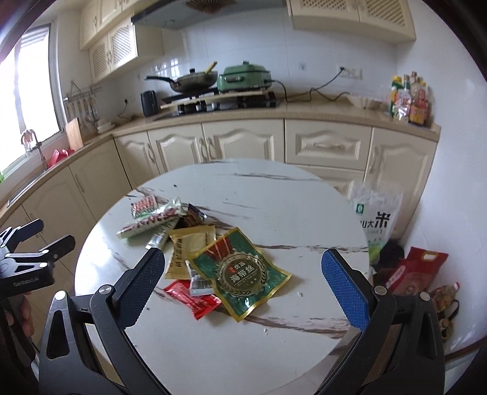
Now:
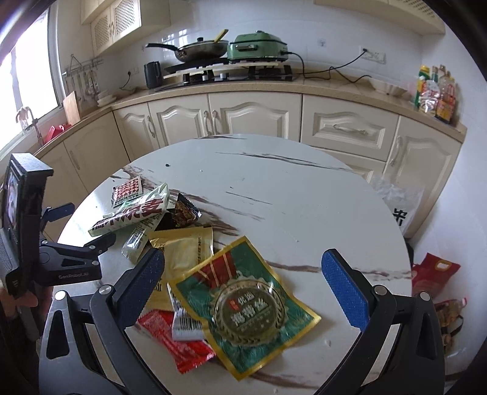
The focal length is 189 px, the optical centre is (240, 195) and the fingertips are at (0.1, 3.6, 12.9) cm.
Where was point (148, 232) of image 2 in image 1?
[168, 231]
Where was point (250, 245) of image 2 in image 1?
[241, 232]
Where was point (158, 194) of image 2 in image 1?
[173, 204]
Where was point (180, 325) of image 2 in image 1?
[196, 286]
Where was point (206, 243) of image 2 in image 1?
[211, 235]
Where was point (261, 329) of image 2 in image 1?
[251, 284]
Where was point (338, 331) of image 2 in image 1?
[307, 286]
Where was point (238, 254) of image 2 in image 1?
[233, 238]
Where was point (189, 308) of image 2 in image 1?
[202, 273]
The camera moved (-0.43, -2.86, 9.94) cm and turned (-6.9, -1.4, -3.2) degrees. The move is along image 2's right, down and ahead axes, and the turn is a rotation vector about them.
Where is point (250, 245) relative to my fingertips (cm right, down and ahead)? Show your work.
Same point in image 1: (241, 232)
Lens distortion: small
With the camera's turn undone = (241, 232) rotated by (6.9, 1.4, 3.2) degrees = (244, 209)
Parallax in y = 209 − 245 = -36 px
Pixels from centre = 209 − 195 = 14 px
Depth = (focal length × move down − pixels from centre × move ahead) ÷ parallax = (189 × (-2.86) − 14 × 9.94) ÷ (-36) = (-540.54 − 139.16) ÷ (-36) = -679.7 ÷ (-36) = 18.9 cm
Right of the camera = (x − centre x) × depth ÷ focal length = (250 − 240) × 18.9 ÷ 189 = 1.0 cm
Down from the camera = (y − centre y) × depth ÷ focal length = (245 − 195) × 18.9 ÷ 189 = 5.0 cm
From the fingertips = (right, down, depth) − fingertips = (1.0, 5.0, 18.9) − (0.1, 3.6, 12.9) = (0.9, 1.4, 6.0) cm
Would closing now pinch that exact spot? no
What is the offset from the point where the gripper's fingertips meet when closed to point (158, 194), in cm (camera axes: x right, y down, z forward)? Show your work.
Same point in image 1: (173, 204)
Lens distortion: too large to triangulate
Estimated depth ≈ 24.1 cm
Right of the camera ≈ -11.3 cm
Down from the camera ≈ -0.2 cm
From the fingertips = (right, down, depth) − fingertips = (-11.3, -0.2, 24.1) − (0.1, 3.6, 12.9) = (-11.4, -3.8, 11.2) cm
Would closing now pinch that exact spot? no
